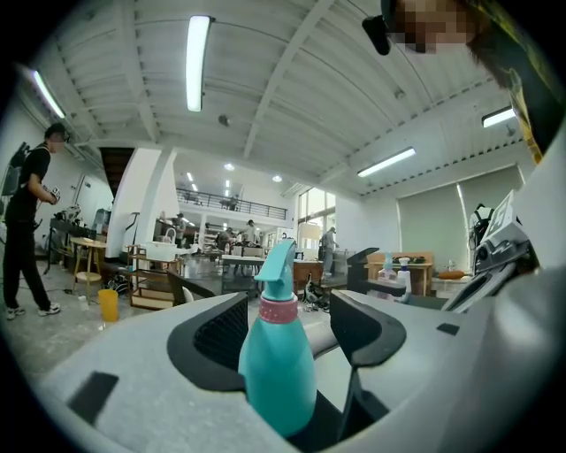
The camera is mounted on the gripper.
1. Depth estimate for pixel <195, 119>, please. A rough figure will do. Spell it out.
one hundred sixty centimetres
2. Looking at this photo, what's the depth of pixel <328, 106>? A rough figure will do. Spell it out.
one hundred forty-four centimetres
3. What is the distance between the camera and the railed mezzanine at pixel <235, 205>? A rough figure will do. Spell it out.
five hundred forty-eight centimetres
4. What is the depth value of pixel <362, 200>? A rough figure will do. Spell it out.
four hundred twelve centimetres
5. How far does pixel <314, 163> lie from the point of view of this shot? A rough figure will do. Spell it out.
two hundred eighty centimetres
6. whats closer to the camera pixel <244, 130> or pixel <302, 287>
pixel <244, 130>
